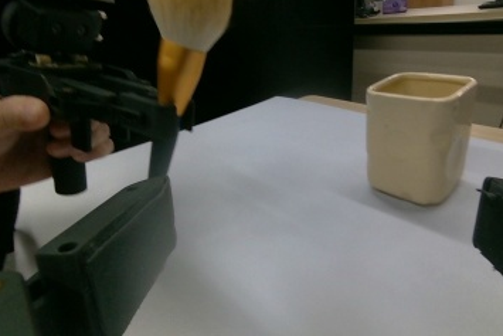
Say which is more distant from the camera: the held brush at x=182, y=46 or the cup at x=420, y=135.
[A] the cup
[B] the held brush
[A]
